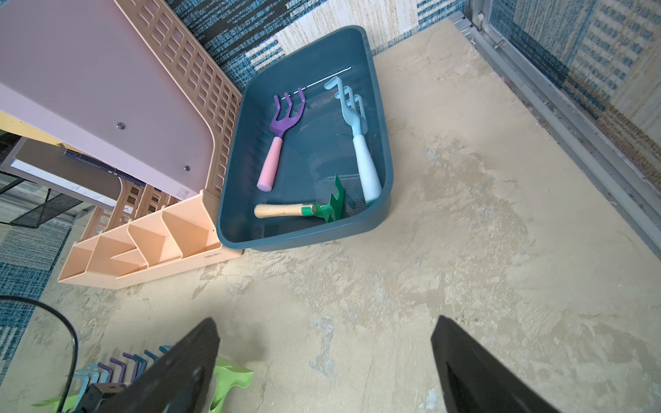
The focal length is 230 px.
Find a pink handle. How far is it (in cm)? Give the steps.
Location: (277, 143)
Opposite edges: (263, 191), (280, 137)
Size in pixels = √((280 − 263)² + (191 − 137)²) = 57 px
Actual size ≈ 10.4 cm
Depth = focal length × actual size ÷ size in pixels = 230 × 10.4 ÷ 57 = 42.0 cm
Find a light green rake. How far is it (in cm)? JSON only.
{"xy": [229, 379], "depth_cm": 26.0}
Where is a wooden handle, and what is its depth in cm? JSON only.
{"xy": [297, 210], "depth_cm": 34.5}
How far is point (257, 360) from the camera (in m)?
0.298
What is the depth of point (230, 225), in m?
0.339
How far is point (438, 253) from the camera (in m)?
0.264
